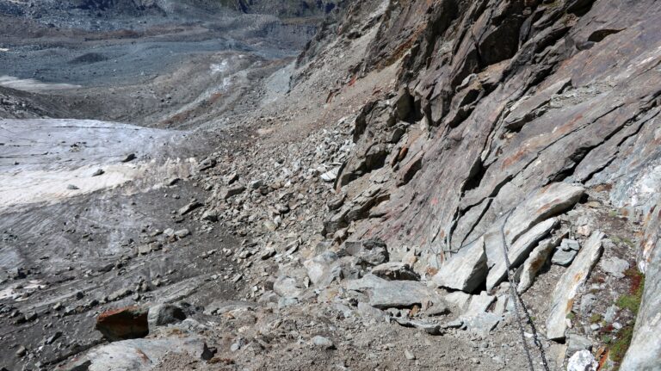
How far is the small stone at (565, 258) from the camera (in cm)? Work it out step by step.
Edge pixels: (552, 256), (574, 258)
Real size ≈ 28.8 cm
Size in pixels = √((574 - 552)² + (258 - 256)²) = 22 px
Focal length ≈ 440 px
Distance = focal length × real size / size in pixels = 440 × 28.8 / 22 = 576.0 cm
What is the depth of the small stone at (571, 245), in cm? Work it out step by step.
Edge pixels: (559, 245), (580, 245)
Real size ≈ 26.3 cm
Size in pixels = 580 - 559 = 21 px
Distance = focal length × real size / size in pixels = 440 × 26.3 / 21 = 551.0 cm
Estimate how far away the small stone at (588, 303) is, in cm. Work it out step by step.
Edge pixels: (591, 293), (581, 312)
Real size ≈ 24.2 cm
Size in pixels = √((591 - 581)² + (312 - 293)²) = 21 px
Distance = focal length × real size / size in pixels = 440 × 24.2 / 21 = 507.0 cm
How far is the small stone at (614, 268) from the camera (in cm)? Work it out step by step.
Edge pixels: (600, 261), (626, 270)
Real size ≈ 31.9 cm
Size in pixels = √((626 - 600)² + (270 - 261)²) = 28 px
Distance = focal length × real size / size in pixels = 440 × 31.9 / 28 = 501.3 cm
